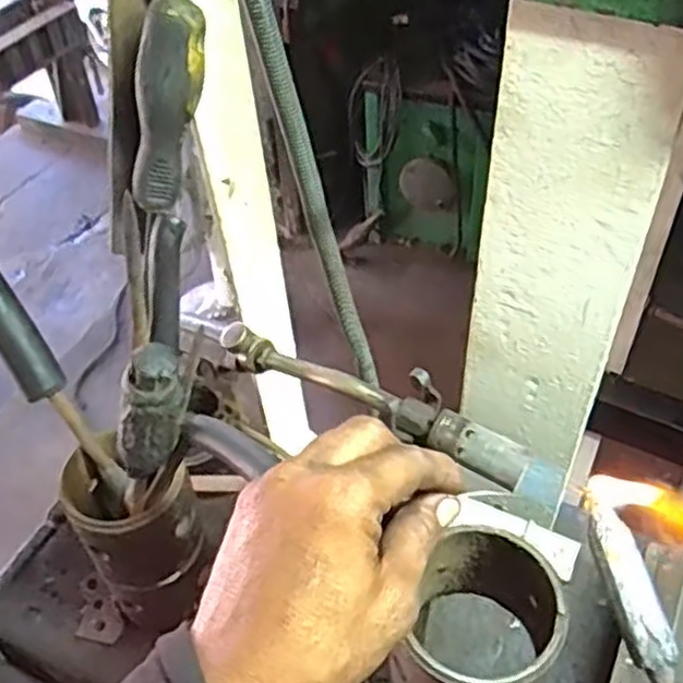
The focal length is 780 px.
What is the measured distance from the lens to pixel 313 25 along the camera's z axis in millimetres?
2018

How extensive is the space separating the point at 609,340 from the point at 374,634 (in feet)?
1.438

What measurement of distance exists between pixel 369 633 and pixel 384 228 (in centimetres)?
201.4

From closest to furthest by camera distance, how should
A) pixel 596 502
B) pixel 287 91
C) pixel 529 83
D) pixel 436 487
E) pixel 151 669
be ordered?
1. pixel 151 669
2. pixel 436 487
3. pixel 596 502
4. pixel 287 91
5. pixel 529 83

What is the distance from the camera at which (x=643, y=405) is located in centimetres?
105.5

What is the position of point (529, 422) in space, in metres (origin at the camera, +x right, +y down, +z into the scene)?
(0.192, 0.083, 0.780)

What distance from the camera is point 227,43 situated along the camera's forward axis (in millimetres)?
415

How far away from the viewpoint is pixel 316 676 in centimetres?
28.4

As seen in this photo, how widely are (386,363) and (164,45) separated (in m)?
2.104

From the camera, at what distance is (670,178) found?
2.755ft

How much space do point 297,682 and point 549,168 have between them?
16.60 inches

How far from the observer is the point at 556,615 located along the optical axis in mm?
382

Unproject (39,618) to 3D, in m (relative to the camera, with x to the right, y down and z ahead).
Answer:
(-0.242, 0.222, 0.633)

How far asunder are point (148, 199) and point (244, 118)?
7.6 cm

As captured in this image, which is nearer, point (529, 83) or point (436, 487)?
point (436, 487)

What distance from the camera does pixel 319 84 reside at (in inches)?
84.21

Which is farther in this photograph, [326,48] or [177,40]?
[326,48]

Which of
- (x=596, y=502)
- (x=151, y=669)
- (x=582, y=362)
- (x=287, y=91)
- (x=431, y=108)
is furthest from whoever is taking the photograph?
(x=431, y=108)

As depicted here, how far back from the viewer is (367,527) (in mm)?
294

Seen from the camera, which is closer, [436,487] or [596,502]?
[436,487]

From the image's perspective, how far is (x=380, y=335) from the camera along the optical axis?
2400mm

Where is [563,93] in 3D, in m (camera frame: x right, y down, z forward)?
(0.153, -0.171, 0.528)

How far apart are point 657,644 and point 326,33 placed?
196.2 centimetres
